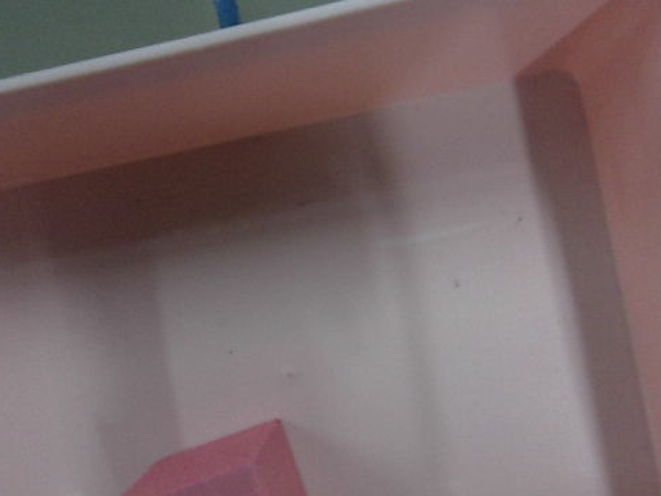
Calculate the distance from the surface at 394,17 to the surface at 629,265. Measure in cm.

15.1 centimeters

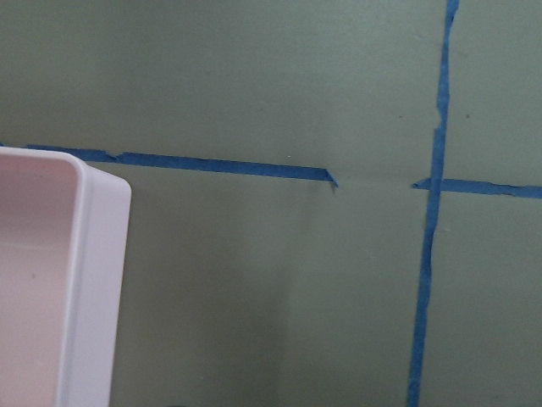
Calculate the distance from the surface at 3,283 to the surface at 134,113. Measure in cm.

17.8 centimeters

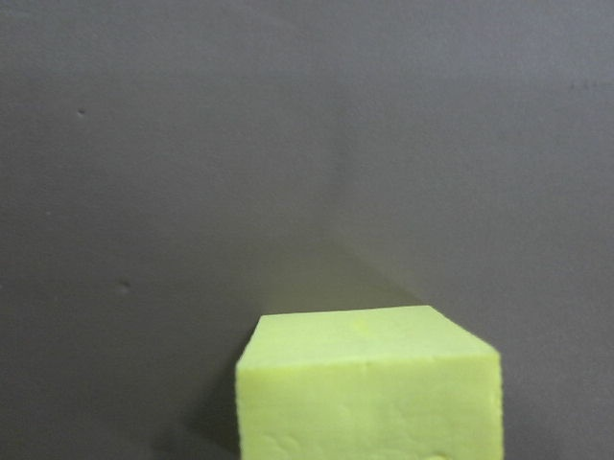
Calculate the distance from the surface at 229,307 to the surface at 302,127. Measure in cm.

7.1 centimeters

